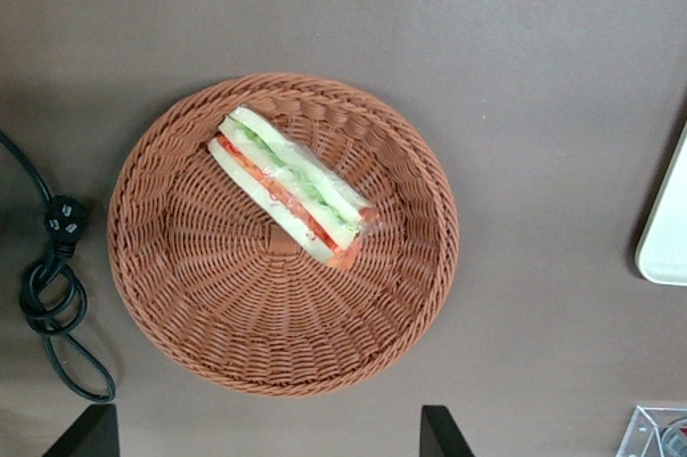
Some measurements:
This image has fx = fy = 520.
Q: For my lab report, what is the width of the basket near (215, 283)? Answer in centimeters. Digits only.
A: 28.8
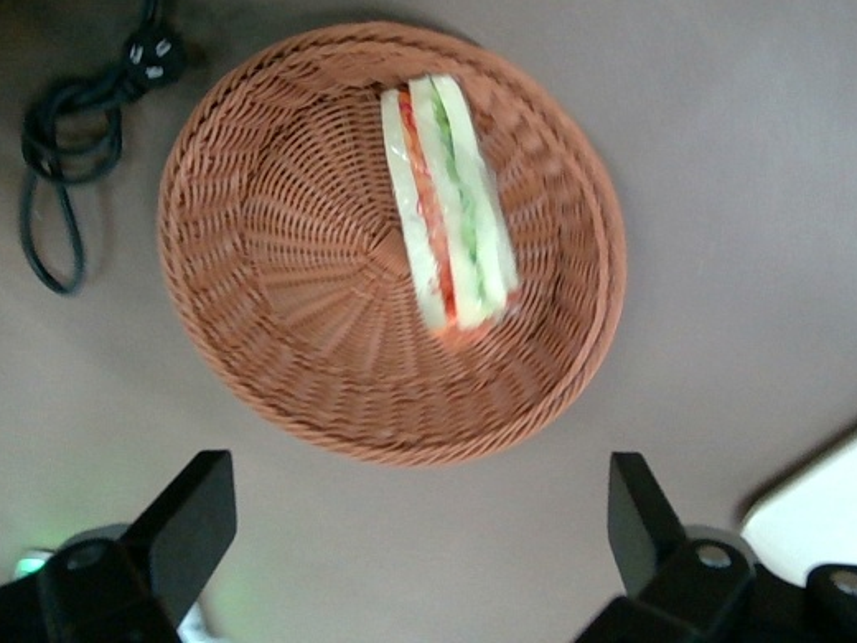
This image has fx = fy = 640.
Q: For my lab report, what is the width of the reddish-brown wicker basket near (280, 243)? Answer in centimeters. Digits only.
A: 28.9
